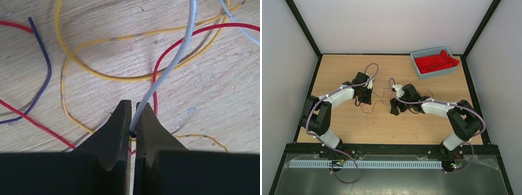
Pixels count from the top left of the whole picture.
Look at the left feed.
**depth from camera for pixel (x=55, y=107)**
The camera is 18.3 cm from pixel (x=55, y=107).

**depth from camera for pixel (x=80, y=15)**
The camera is 15.6 cm from pixel (x=80, y=15).

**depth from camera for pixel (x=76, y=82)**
The camera is 17.7 cm from pixel (x=76, y=82).

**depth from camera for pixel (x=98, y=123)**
The camera is 19.7 cm from pixel (x=98, y=123).

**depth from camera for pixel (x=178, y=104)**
The camera is 20.3 cm from pixel (x=178, y=104).

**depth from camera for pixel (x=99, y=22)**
The camera is 16.1 cm from pixel (x=99, y=22).

